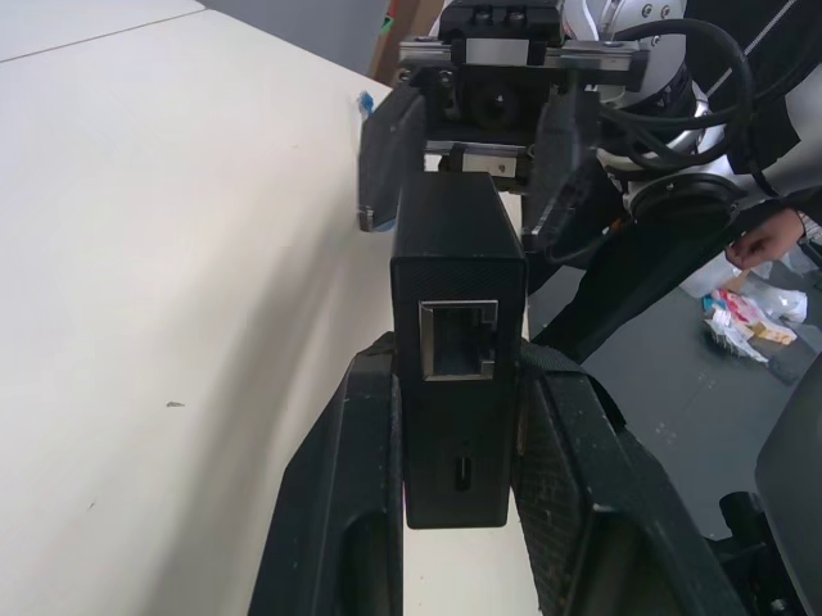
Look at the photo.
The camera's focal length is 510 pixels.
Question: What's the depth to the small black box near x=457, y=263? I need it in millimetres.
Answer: 74 millimetres

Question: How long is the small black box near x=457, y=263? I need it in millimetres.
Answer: 69 millimetres

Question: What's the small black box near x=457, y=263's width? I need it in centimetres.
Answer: 1.9 centimetres

